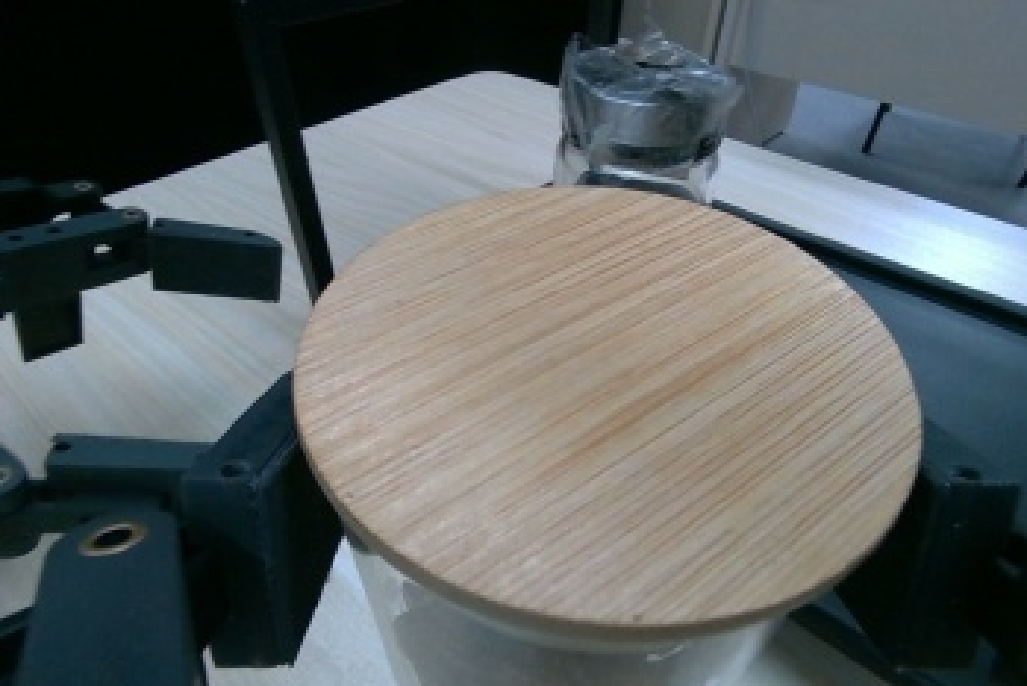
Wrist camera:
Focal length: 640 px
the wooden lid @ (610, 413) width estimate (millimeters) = 56
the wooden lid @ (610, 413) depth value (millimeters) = 56
